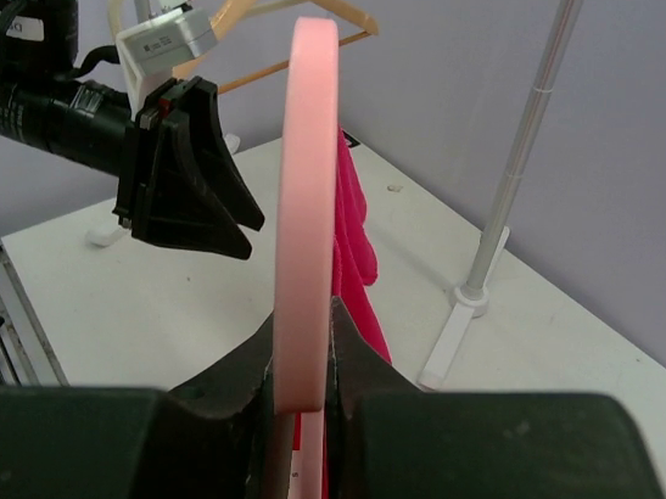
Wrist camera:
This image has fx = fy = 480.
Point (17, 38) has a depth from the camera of 29 cm.
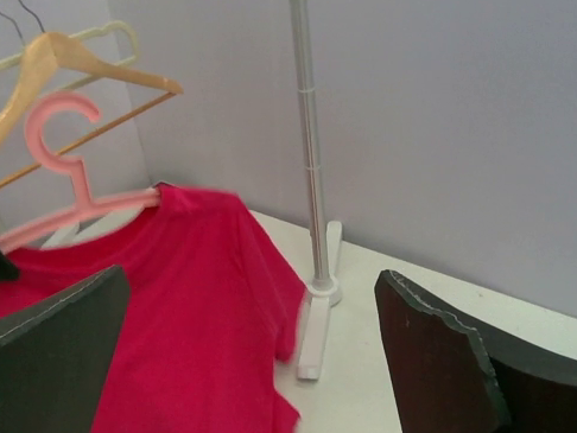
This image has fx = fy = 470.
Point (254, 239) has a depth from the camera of 61 cm.
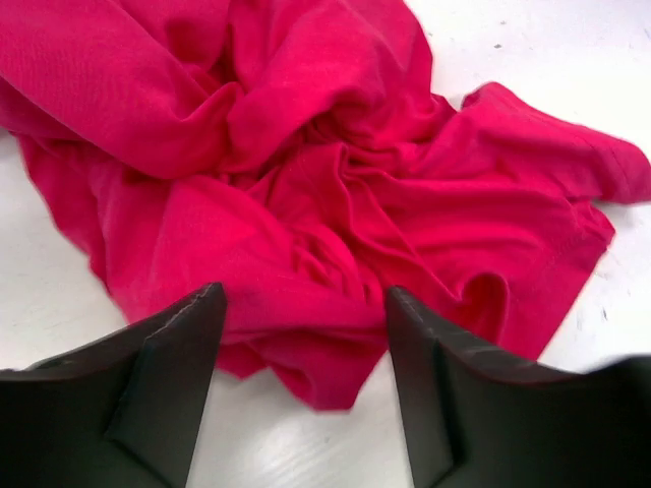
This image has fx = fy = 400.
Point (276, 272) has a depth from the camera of 16 cm.
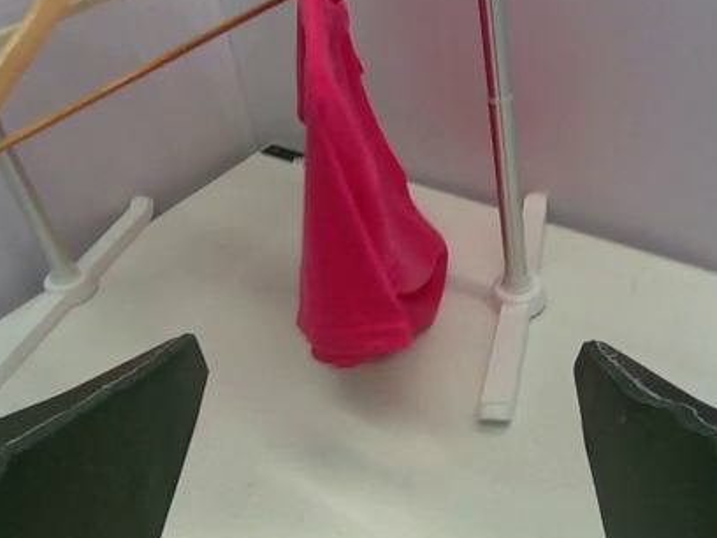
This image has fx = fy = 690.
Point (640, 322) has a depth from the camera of 72 cm.
